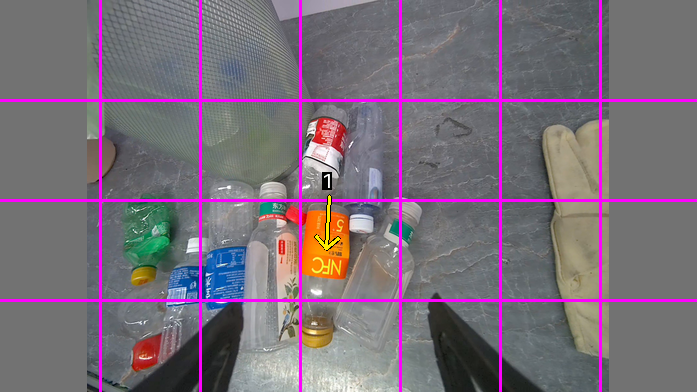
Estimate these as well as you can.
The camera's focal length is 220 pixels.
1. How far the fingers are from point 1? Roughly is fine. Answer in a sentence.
Point 1 sits 18 centimeters from the gripper's fingertips.
